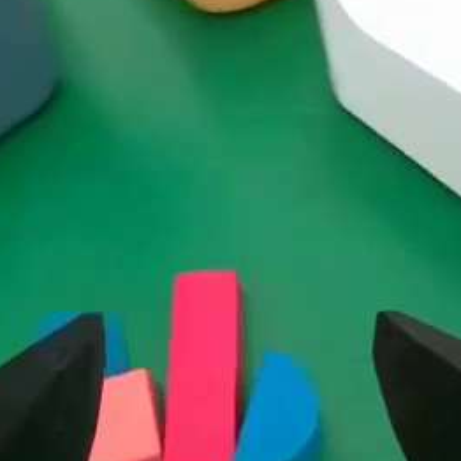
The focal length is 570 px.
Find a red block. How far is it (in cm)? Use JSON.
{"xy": [204, 356], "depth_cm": 19.6}
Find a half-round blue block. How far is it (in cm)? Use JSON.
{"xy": [278, 442], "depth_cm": 16.0}
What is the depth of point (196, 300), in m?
0.209
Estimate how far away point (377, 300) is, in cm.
20.8
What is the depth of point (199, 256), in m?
0.237
